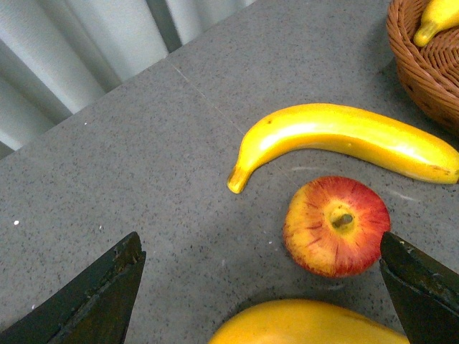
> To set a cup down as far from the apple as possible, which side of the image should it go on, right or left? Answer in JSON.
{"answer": "left"}
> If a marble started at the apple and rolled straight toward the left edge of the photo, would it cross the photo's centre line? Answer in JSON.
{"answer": "yes"}
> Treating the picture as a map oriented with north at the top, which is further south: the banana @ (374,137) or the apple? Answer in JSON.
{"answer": "the apple"}
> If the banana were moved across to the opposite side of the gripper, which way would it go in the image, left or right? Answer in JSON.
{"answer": "left"}
